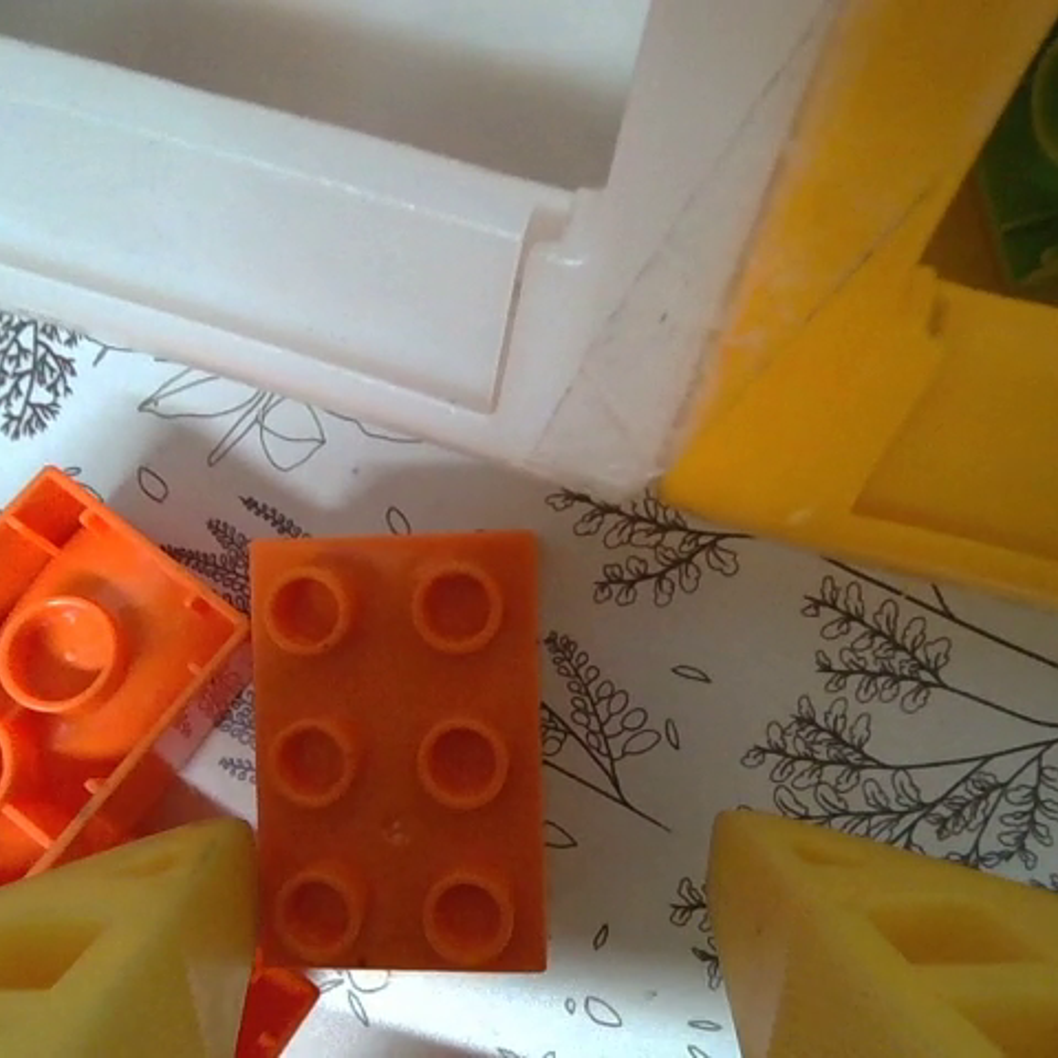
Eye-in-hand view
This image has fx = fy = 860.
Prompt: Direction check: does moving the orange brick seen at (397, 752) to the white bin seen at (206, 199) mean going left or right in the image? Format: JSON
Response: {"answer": "left"}

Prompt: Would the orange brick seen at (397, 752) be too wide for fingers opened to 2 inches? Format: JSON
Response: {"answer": false}

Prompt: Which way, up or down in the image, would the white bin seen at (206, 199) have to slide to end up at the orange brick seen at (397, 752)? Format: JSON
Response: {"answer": "down"}

